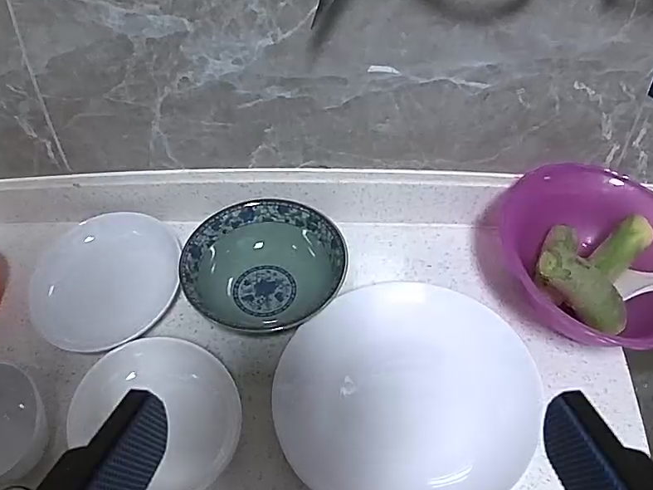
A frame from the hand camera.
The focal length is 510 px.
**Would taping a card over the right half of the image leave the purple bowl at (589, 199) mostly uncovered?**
No.

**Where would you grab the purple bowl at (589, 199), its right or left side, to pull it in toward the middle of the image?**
Left.

